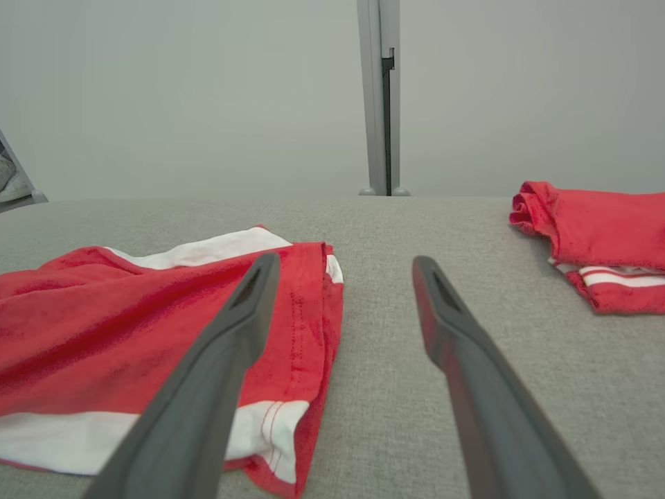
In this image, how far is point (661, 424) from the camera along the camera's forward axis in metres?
0.156

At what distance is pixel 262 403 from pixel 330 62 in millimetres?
605

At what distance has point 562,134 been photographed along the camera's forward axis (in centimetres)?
57.4

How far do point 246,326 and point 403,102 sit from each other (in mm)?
627

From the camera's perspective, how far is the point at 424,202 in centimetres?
39.7

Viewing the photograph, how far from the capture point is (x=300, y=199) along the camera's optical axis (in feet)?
1.453

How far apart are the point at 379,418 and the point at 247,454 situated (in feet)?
0.223

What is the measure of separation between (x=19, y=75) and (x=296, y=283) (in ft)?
3.336

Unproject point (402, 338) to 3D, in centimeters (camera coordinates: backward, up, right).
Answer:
(-21.9, -5.7, 4.5)

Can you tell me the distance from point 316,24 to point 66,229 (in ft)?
1.635

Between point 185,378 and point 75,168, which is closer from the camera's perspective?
point 185,378

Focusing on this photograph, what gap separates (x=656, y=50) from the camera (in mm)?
472

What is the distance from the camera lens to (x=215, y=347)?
0.073 metres

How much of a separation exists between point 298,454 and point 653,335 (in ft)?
0.740

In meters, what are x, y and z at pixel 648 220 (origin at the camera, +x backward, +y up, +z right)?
(-0.252, 0.023, 0.252)

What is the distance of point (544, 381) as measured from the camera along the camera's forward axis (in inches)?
7.24

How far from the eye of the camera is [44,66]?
0.760m

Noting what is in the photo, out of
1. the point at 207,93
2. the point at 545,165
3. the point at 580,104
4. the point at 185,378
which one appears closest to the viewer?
the point at 185,378

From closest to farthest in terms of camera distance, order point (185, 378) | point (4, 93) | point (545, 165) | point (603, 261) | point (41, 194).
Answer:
1. point (185, 378)
2. point (603, 261)
3. point (545, 165)
4. point (4, 93)
5. point (41, 194)

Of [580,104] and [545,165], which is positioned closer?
[580,104]

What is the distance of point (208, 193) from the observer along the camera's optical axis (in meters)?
0.843

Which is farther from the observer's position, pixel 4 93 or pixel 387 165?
pixel 4 93

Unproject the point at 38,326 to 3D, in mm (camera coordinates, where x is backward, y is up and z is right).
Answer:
(-198, -44, -169)
